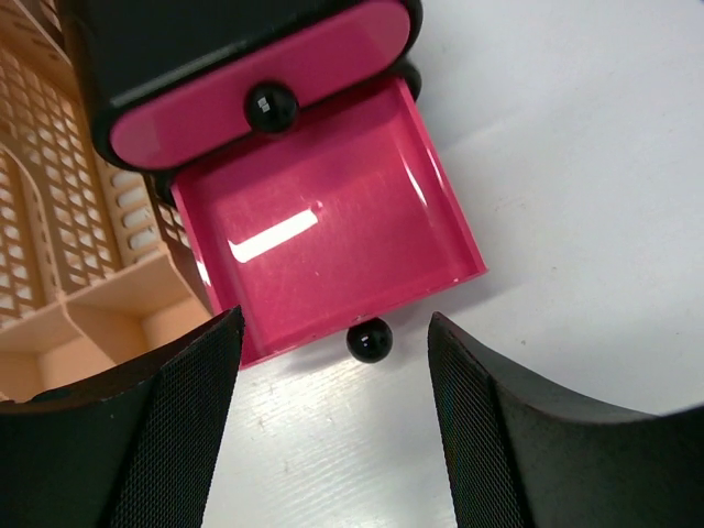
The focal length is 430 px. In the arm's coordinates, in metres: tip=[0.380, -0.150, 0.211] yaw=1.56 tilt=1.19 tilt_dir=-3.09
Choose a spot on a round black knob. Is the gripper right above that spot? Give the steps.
Round black knob: at (370, 340)
Spot straight below the gripper: (374, 356)
Offset right in the image ≈ -0.002 m
Offset up in the image ≈ 0.009 m
Image right, in the arm's axes = (cos(yaw), sin(yaw)) = (cos(1.56), sin(1.56)) = (0.011, 1.000)
Image up, in the arm's axes = (-sin(yaw), cos(yaw)) = (-1.000, 0.011)
Move = offset right * image right + offset up * image up = -0.002 * (0.011, 1.000) + 0.009 * (-1.000, 0.011) = (-0.009, -0.002) m
Goal = tip + move = (0.380, -0.150) + (-0.009, -0.002) = (0.371, -0.152) m
Distance to move = sqrt((-0.009)^2 + (-0.002)^2) = 0.009 m
Lined up (within 0.02 m)? 0.009 < 0.02, so yes
